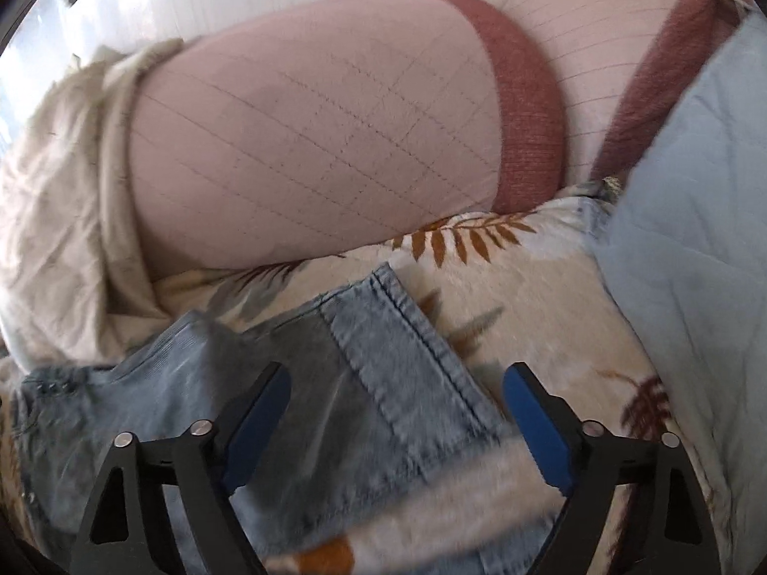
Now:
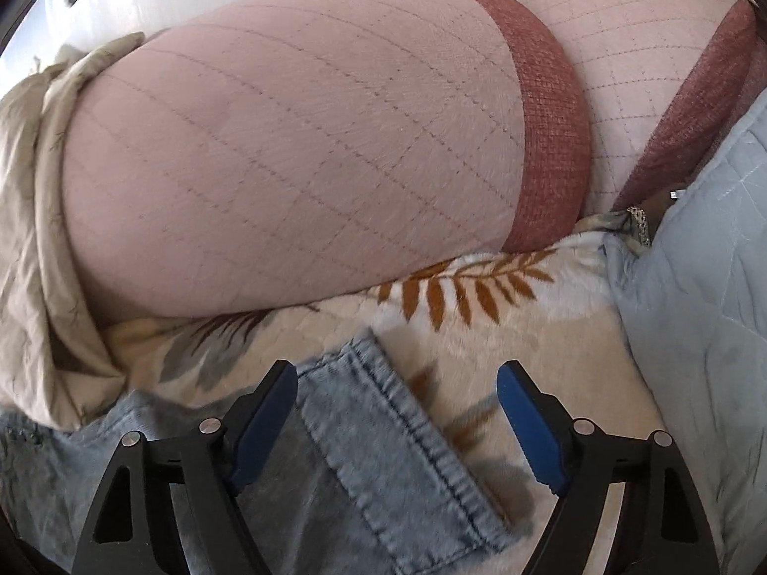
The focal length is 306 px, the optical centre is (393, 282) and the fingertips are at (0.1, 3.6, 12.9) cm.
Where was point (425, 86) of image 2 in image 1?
[423, 81]
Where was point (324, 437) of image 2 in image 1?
[349, 344]
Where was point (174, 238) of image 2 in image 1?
[229, 194]
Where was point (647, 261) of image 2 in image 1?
[615, 213]
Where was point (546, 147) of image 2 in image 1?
[519, 125]
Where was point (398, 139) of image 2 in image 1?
[405, 120]
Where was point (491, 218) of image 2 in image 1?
[479, 180]
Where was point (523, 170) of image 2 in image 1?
[502, 142]
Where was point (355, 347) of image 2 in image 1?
[375, 272]
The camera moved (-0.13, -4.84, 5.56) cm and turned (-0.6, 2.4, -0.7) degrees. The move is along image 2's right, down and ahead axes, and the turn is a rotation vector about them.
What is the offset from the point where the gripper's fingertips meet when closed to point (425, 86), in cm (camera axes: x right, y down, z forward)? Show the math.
In image 1: (423, 81)
Lens distortion: too large to triangulate
Depth ≈ 14.7 cm
Right of the camera ≈ 1.8 cm
Down from the camera ≈ -11.2 cm
Offset = (right, down, depth) - fingertips = (1.8, -11.2, 14.7) - (0.1, 3.6, 12.9) = (1.7, -14.8, 1.8) cm
Between the fingers? no
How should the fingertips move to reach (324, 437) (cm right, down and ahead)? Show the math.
In image 1: (349, 344)
Lens distortion: too large to triangulate
Depth ≈ 16.1 cm
Right of the camera ≈ -4.1 cm
Down from the camera ≈ 9.2 cm
Offset = (right, down, depth) - fingertips = (-4.1, 9.2, 16.1) - (0.1, 3.6, 12.9) = (-4.2, 5.6, 3.2) cm
Between the fingers? no
